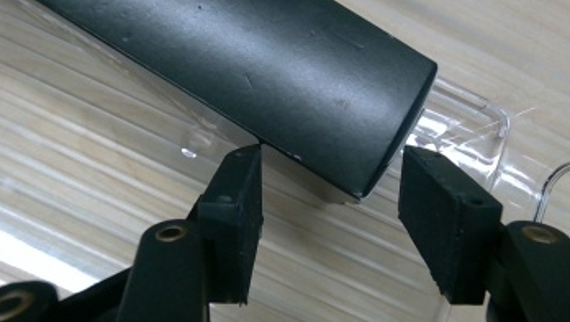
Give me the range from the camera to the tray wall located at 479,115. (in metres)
Roughly 0.167 metres.
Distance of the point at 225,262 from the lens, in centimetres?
Roughly 7.4 centimetres from the viewpoint.
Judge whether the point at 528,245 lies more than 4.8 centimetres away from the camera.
Yes
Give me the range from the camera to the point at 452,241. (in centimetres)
Around 7.3 centimetres.
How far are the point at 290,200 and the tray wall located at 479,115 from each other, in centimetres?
Roughly 10.0 centimetres in a straight line.
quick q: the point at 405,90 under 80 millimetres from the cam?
No
